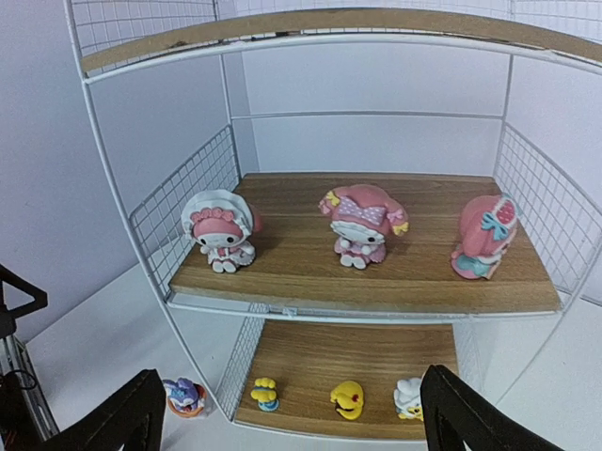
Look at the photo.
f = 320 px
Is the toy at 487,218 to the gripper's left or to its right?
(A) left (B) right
(B) right

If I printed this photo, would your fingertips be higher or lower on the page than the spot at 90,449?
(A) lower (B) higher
(B) higher

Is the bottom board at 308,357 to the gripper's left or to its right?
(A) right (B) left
(A) right

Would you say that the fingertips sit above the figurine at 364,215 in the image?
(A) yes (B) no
(B) no

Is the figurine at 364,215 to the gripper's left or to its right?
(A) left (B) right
(B) right

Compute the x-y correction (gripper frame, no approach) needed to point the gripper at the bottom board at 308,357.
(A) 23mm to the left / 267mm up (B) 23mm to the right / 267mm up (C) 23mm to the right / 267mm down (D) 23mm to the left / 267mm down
(C) 23mm to the right / 267mm down

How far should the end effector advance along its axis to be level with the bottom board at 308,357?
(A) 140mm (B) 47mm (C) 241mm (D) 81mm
(C) 241mm

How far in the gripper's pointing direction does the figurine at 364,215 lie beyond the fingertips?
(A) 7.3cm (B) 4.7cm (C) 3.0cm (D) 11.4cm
(D) 11.4cm

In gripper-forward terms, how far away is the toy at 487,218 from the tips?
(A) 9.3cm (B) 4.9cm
(A) 9.3cm

